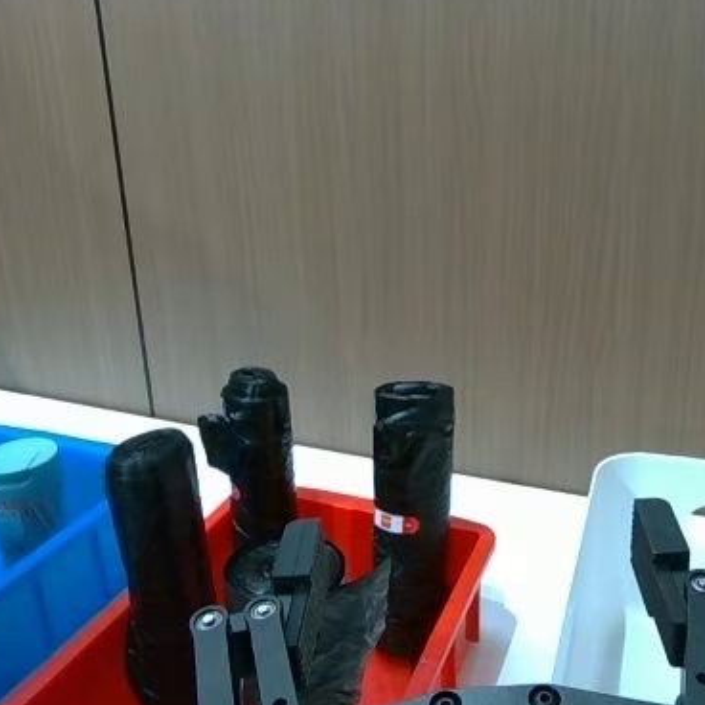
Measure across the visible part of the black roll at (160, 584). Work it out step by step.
Real size ≈ 3.8 cm
Edges: (129, 588), (209, 579)
Size in the image = √((209 − 129)² + (588 − 579)²) = 81 px
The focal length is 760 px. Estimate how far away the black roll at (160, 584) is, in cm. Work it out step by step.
Distance from the camera = focal length × real size / size in the image = 760 × 3.8 / 81 = 35.7 cm
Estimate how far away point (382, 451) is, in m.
0.419
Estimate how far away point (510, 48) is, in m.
0.540
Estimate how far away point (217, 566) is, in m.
0.468
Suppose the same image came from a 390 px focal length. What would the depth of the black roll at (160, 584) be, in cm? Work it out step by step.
Distance from the camera = focal length × real size / size in the image = 390 × 3.8 / 81 = 18.3 cm
